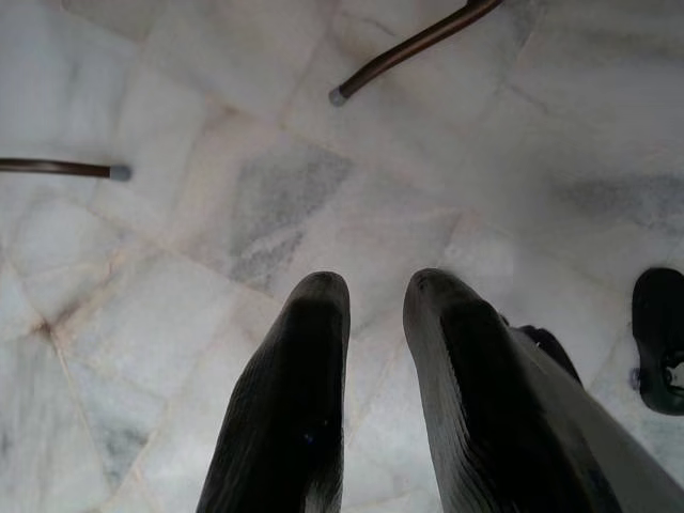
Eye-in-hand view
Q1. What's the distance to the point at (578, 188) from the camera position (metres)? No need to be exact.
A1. 0.64 m

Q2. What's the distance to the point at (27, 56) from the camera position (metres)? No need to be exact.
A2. 0.85 m

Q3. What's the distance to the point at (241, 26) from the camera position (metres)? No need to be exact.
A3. 0.76 m

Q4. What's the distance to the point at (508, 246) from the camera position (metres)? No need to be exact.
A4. 0.65 m

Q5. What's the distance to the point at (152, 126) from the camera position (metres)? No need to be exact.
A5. 0.77 m

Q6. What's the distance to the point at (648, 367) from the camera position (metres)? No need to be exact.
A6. 0.60 m

